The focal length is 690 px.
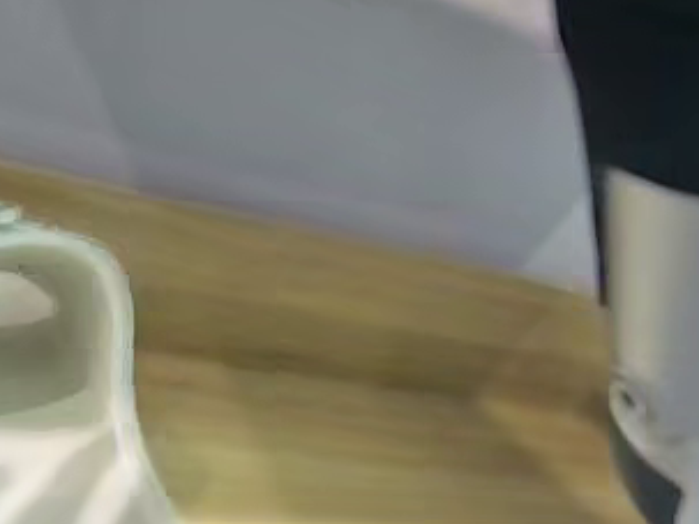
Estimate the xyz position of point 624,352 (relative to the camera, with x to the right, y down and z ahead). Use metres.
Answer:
(0.037, 0.012, 0.102)

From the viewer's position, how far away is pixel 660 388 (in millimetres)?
99

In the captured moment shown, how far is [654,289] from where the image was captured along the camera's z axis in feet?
0.283

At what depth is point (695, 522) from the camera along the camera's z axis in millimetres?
117

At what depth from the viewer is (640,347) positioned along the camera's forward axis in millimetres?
97

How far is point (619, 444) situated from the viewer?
0.378 ft

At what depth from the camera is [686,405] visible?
0.326ft

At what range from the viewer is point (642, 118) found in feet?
0.221

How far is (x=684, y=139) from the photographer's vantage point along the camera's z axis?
66 mm

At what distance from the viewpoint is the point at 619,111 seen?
0.069 m
